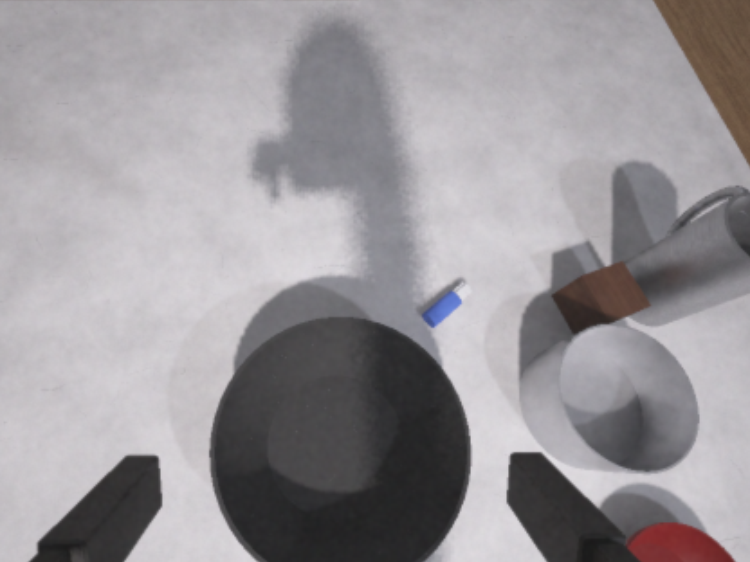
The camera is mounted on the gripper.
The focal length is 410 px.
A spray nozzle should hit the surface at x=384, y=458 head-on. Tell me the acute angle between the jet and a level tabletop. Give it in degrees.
90
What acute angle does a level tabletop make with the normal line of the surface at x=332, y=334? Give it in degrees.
23
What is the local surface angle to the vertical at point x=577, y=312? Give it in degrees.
0
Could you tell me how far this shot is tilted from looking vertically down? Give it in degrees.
26
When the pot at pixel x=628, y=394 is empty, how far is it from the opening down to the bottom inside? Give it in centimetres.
5
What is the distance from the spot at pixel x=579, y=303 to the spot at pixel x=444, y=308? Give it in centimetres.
12
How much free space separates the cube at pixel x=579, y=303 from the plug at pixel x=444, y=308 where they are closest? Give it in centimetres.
8
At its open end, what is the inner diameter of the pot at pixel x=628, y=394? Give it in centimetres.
10
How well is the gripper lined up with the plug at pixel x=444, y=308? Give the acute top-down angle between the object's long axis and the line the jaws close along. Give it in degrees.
41
